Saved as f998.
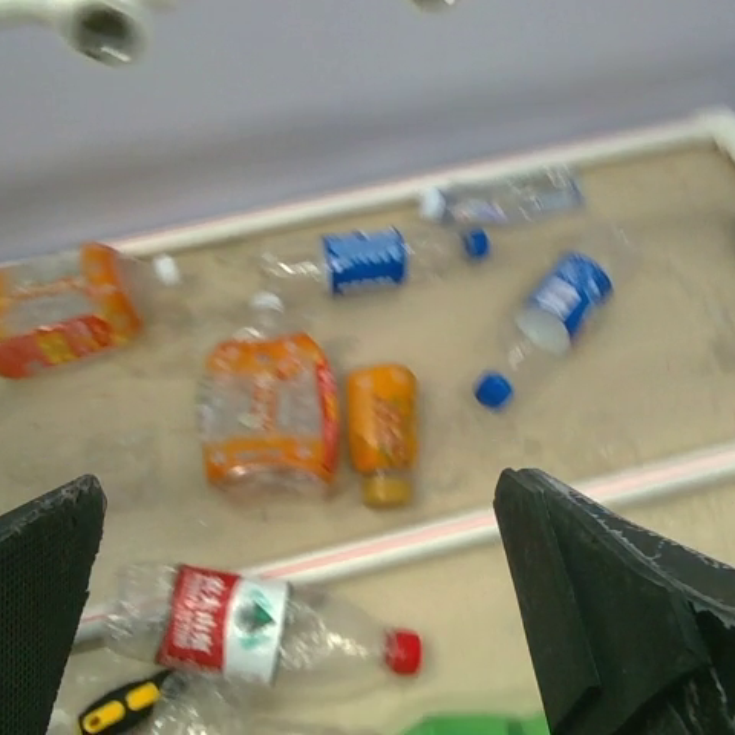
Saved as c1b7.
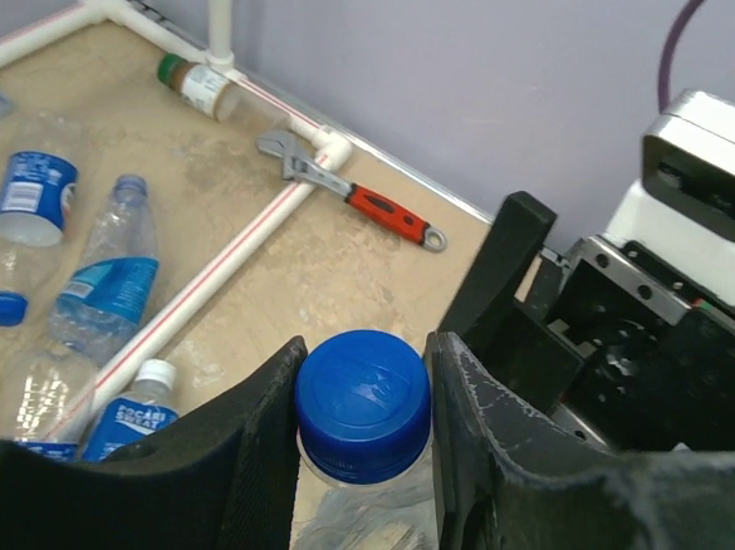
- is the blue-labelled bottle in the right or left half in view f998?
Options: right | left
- right
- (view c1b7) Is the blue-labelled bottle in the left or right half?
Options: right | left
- left
